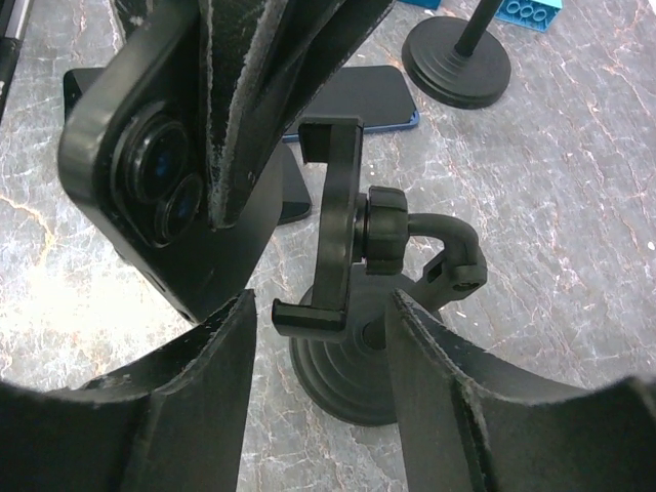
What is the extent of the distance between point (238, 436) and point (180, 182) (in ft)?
0.225

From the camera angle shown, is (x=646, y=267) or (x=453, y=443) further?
(x=646, y=267)

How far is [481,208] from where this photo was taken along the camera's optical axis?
386 mm

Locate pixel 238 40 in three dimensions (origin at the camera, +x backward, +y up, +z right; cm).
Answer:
(-7.8, 3.6, -1.6)

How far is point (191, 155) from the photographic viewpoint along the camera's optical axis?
3.68 inches

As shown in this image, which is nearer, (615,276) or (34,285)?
(34,285)

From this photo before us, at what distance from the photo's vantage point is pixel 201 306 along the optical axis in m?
0.141

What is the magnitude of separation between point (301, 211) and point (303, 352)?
0.358 feet

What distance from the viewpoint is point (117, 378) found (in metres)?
0.075

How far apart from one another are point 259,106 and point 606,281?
15.17 inches

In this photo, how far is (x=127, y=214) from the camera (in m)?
0.080

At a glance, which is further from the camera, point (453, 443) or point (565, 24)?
point (565, 24)

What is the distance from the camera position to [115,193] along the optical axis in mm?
74

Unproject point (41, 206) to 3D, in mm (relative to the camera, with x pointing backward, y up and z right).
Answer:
(-314, 28, -205)

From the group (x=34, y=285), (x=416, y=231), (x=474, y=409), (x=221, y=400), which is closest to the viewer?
(x=474, y=409)

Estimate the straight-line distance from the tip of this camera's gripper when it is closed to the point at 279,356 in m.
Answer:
0.167

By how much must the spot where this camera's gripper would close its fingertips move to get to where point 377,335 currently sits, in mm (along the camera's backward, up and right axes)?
(-157, -45, 37)

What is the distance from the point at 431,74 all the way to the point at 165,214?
1.280 ft

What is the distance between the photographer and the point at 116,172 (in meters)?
0.071

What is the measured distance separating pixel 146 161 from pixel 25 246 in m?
0.285

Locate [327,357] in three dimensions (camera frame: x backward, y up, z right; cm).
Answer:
(-29.8, -7.5, 0.0)

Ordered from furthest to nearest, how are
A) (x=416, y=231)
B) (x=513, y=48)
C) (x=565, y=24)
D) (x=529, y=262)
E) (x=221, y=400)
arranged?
(x=565, y=24) → (x=513, y=48) → (x=529, y=262) → (x=416, y=231) → (x=221, y=400)

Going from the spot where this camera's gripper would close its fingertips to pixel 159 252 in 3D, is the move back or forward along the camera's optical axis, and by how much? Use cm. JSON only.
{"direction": "back", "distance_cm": 5.0}

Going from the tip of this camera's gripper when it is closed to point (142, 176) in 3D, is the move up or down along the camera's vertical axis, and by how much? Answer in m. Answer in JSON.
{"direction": "up", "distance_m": 0.029}

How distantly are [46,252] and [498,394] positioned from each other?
1.055 feet

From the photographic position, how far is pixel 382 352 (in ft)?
1.009

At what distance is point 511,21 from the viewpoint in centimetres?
50.2
